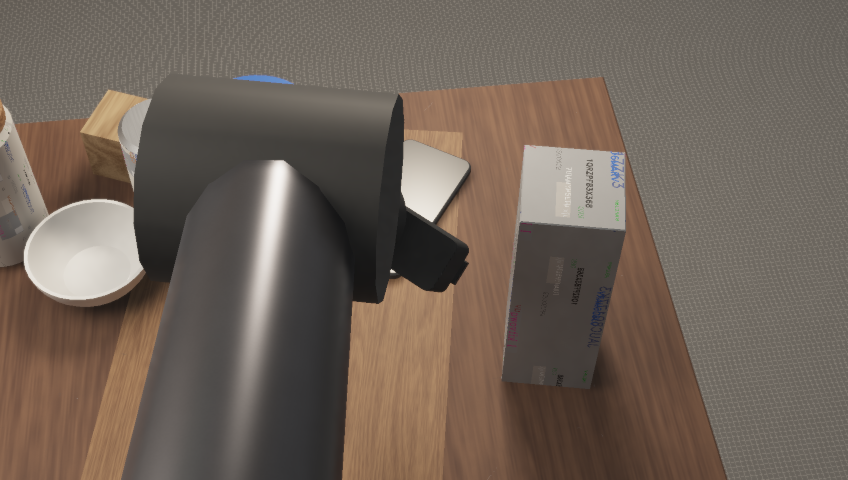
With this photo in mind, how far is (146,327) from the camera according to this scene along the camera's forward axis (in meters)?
0.963

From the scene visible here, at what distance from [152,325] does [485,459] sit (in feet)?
0.968

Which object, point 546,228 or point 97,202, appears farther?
point 97,202

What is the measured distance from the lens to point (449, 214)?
104.0cm

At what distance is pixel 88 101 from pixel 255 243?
2.051 metres

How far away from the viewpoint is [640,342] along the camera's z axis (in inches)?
37.77

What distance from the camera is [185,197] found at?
1.815ft

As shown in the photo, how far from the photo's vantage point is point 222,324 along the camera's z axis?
46.1 cm

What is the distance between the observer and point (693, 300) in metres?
2.135

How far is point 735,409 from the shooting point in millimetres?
1995

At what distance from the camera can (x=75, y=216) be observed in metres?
1.001

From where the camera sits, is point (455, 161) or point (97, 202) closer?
point (97, 202)

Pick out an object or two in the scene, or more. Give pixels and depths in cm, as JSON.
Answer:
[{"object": "box", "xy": [563, 264], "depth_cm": 80.8}]

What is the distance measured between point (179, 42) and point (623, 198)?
6.299ft

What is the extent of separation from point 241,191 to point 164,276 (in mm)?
84

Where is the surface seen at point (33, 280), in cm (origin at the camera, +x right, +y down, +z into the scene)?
(-31.4, 3.3, 94.6)

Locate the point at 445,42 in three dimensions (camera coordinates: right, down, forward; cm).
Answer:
(4.7, -42.9, 255.4)

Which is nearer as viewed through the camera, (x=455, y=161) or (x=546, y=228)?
(x=546, y=228)
